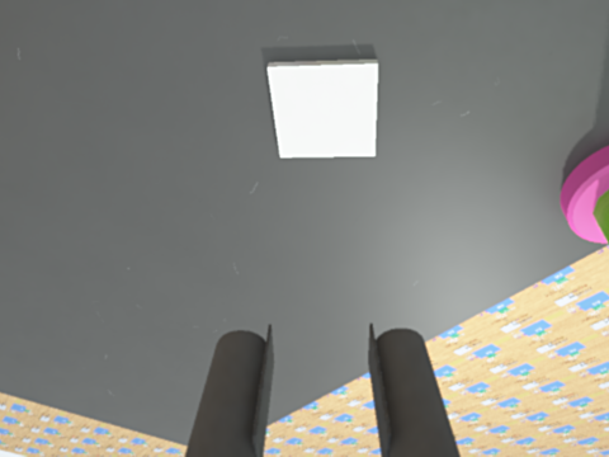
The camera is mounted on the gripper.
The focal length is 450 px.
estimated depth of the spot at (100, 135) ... 0.336 m
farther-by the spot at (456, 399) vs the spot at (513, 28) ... 2.303 m
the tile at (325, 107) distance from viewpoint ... 0.298 m
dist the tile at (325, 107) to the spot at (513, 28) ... 0.121 m
